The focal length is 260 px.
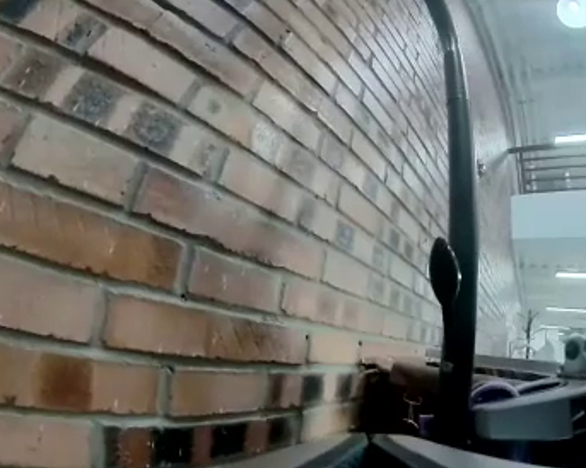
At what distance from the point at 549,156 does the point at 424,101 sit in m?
3.820

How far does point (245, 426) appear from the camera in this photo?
0.861 ft

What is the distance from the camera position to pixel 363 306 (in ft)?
1.425

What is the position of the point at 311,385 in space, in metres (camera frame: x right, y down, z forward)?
(0.019, 0.218, 0.335)

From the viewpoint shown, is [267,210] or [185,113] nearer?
[185,113]

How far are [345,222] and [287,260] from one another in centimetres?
13.8

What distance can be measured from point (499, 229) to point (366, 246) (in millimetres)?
2000

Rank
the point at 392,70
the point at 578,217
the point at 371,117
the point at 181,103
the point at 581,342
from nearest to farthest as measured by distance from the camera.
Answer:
the point at 581,342, the point at 181,103, the point at 371,117, the point at 392,70, the point at 578,217

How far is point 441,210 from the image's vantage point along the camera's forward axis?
0.756m

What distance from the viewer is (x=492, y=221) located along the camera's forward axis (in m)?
1.492

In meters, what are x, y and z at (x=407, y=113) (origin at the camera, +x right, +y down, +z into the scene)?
(0.286, -0.341, 0.655)

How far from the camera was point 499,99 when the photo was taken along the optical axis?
2.854m

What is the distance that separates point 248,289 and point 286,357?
0.345 feet

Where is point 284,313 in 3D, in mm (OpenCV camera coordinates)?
(-14, 102, 331)

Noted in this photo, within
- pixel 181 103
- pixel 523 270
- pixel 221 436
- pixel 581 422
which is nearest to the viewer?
pixel 581 422

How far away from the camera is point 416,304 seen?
57.2 cm

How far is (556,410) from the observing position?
0.259ft

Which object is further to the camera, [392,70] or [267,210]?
[392,70]

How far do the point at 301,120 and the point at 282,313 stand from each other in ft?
0.928

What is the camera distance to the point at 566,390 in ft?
0.295

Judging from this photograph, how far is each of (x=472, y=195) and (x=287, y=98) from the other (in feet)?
0.997

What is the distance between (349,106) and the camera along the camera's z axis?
0.482 meters

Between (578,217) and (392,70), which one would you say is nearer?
(392,70)
